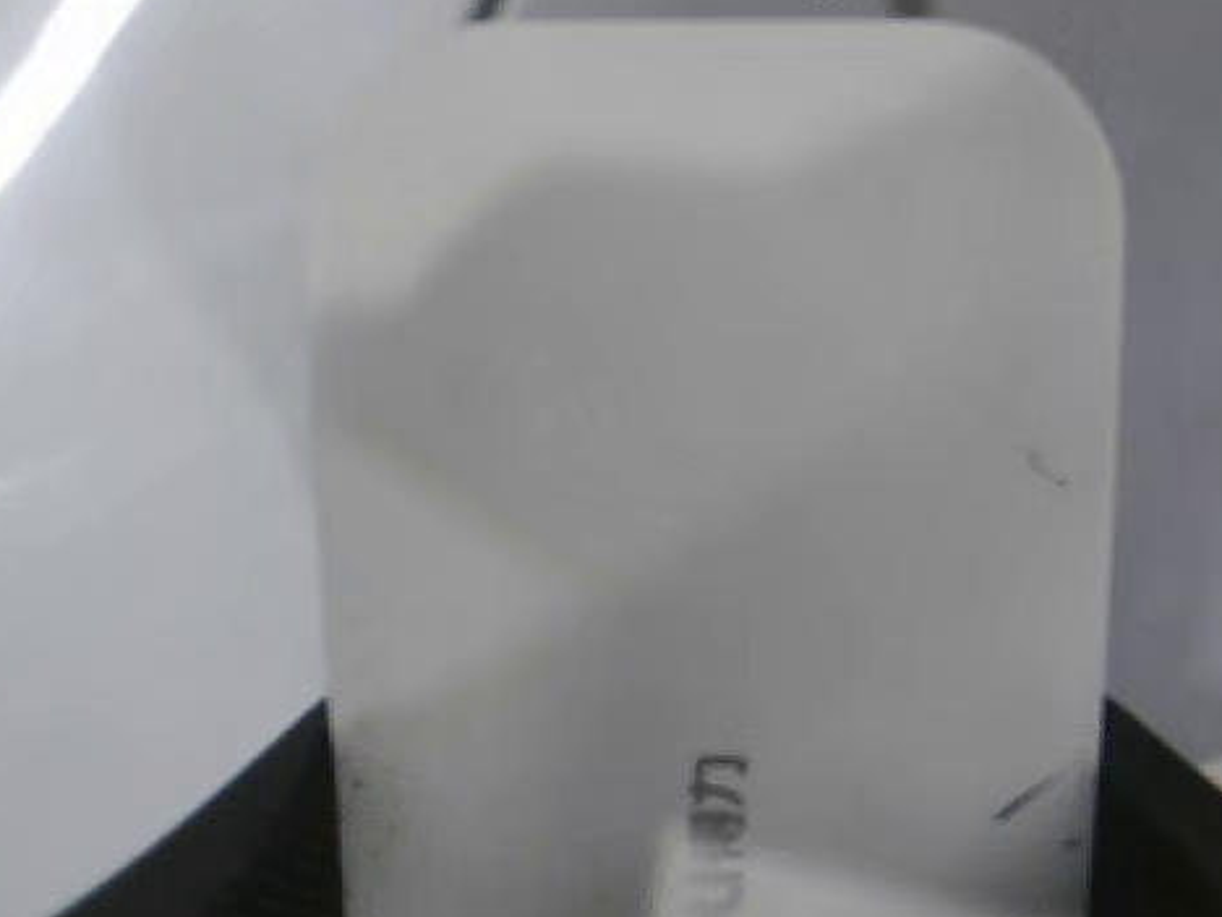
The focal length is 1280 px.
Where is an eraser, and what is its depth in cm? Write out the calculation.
Position in the image: (719, 450)
Edge pixels: (327, 600), (1108, 600)
Size in the image = 1108 − 327 = 781 px
Physical size ≈ 5.9 cm
Depth = focal length × physical size ÷ size in the image = 1280 × 5.9 ÷ 781 = 9.7 cm
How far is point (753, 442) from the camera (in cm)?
9.4
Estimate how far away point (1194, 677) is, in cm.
14.6
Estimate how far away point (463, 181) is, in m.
0.092
